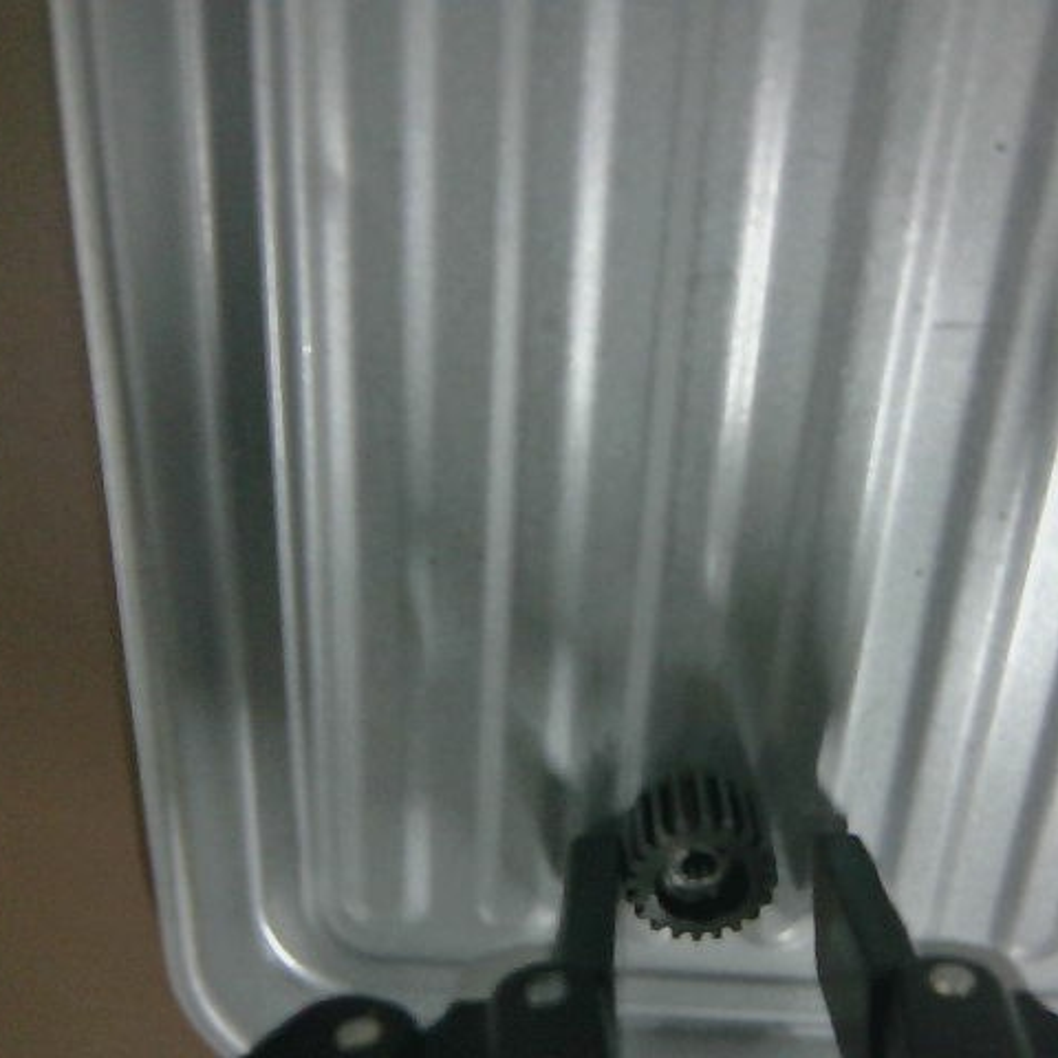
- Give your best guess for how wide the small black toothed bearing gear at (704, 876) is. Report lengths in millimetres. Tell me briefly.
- Looks like 21 millimeters.
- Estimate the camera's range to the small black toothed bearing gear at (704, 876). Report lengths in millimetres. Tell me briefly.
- 148 millimeters.
